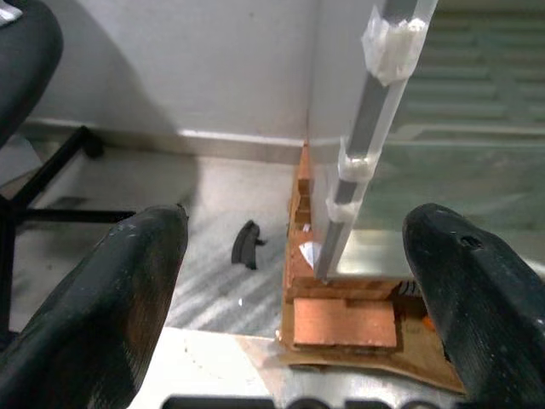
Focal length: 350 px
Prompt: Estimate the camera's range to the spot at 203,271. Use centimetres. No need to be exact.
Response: 82

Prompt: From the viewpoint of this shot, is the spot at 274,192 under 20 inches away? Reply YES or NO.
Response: NO

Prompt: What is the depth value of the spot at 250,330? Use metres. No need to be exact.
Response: 0.75

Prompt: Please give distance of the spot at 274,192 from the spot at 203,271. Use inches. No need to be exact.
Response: 11

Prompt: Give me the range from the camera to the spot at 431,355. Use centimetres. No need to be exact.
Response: 70

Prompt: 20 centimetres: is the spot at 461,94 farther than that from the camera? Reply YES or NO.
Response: YES

